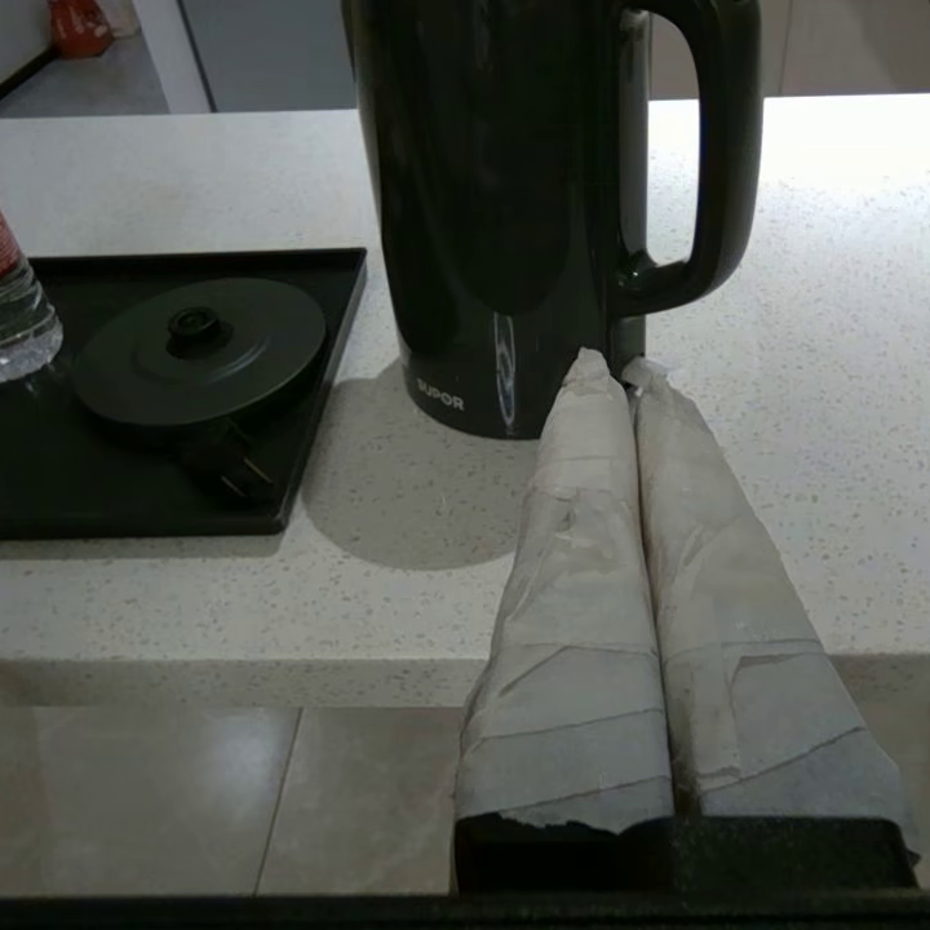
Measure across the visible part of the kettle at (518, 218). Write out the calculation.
Physical size ≈ 16.3 cm
Edge pixels: (380, 218), (752, 218)
Size in the image = 752 − 380 = 372 px
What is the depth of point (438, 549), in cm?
38.5
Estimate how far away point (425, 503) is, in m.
0.41
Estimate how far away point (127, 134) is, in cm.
71.0
